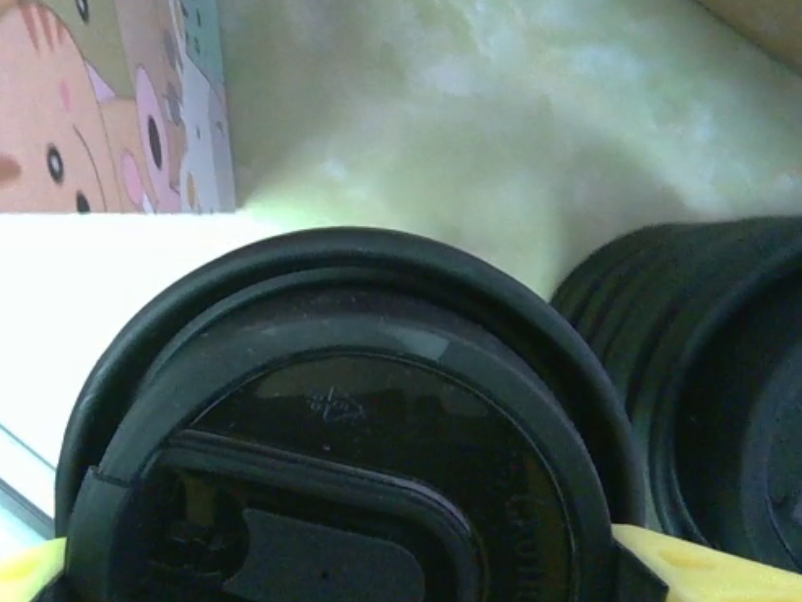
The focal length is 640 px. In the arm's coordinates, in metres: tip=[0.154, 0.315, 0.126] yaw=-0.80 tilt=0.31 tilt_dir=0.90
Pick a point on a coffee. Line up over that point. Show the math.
Coffee: pixel (347, 412)
Going straight down, the gripper lands at: (346, 563)
Error right in the image ≈ 0.001 m
Error up in the image ≈ 0.025 m
Image right, in the arm's axes = (cos(yaw), sin(yaw)) = (cos(-0.80), sin(-0.80)) = (0.697, -0.717)
Image up, in the arm's axes = (-sin(yaw), cos(yaw)) = (0.717, 0.697)
Move = error right * image right + error up * image up = 0.001 * (0.697, -0.717) + 0.025 * (0.717, 0.697) = (0.019, 0.017) m
Target = tip + move = (0.154, 0.315) + (0.019, 0.017) = (0.173, 0.332) m
Distance to move = sqrt(0.019^2 + 0.017^2) = 0.025 m
Lined up already (within 0.02 m)? 0.025 >= 0.02, so no
